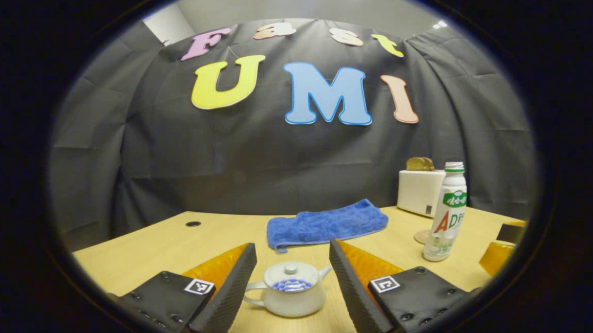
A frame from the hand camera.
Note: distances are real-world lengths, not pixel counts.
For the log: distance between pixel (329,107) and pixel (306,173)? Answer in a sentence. The direct distance between pixel (329,107) and pixel (306,173) works out to 12.3in.
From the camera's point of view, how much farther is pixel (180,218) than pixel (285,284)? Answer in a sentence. The range offset of pixel (180,218) beyond pixel (285,284) is 15.7in.
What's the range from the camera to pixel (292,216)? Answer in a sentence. Looking through the camera, pixel (292,216) is about 24.3in away.
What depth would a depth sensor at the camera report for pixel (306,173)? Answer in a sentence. In this image, the depth of pixel (306,173) is roughly 24.5in.
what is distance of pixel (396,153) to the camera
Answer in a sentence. The camera sees pixel (396,153) at a depth of 24.6in.
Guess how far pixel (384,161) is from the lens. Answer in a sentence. In camera coordinates, pixel (384,161) has a depth of 24.6in.
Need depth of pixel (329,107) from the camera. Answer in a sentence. Relative to the camera, pixel (329,107) sits at a depth of 24.2in.
